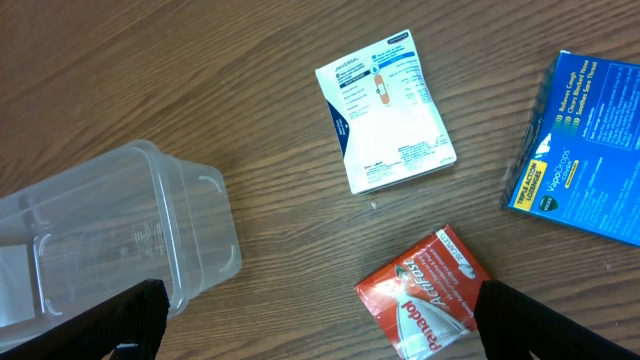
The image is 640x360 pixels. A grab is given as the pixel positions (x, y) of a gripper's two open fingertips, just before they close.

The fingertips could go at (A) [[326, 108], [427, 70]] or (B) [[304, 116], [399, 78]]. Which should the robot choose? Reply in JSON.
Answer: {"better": "A", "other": "finger_hits_object"}

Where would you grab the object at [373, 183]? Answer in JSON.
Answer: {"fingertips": [[335, 139], [438, 101]]}

